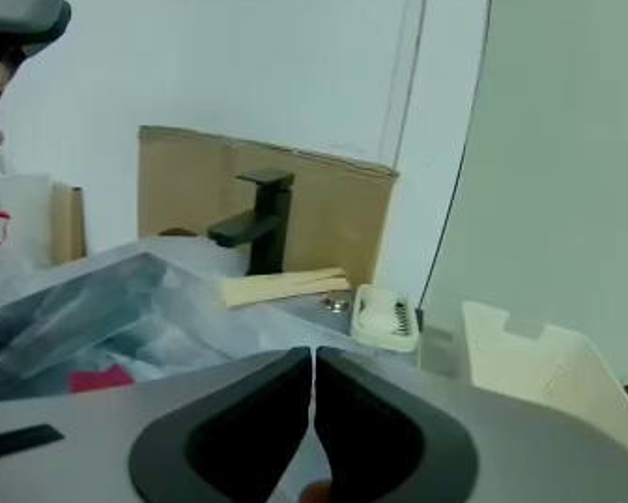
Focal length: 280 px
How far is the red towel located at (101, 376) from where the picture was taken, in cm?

It's about 33.1 centimeters away.

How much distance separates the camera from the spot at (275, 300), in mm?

402 millimeters, roughly.

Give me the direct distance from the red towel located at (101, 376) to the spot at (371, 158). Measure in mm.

Close to 523 millimeters.

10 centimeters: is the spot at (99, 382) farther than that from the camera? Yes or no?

yes

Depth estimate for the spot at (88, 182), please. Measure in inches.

It's about 29.5 inches away.

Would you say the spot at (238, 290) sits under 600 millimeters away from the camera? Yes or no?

yes

